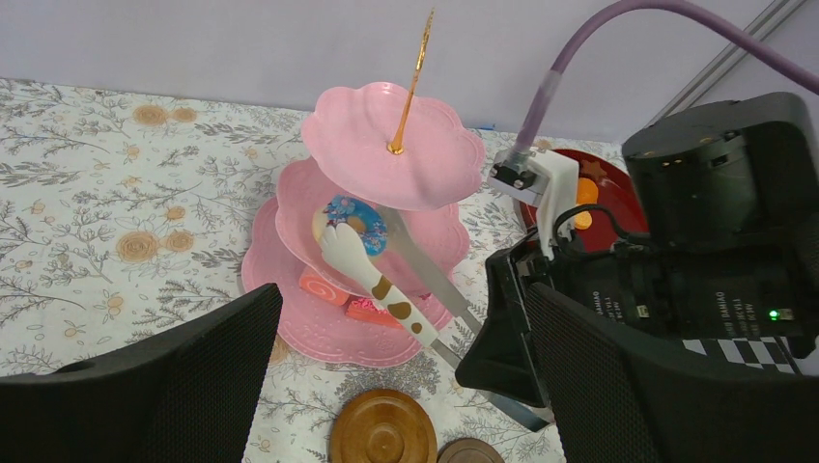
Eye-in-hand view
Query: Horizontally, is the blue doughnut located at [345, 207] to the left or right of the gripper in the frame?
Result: Left.
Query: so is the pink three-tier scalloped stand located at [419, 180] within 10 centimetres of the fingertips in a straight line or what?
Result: No.
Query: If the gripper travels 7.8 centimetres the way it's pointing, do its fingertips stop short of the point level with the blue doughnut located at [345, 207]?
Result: Yes.
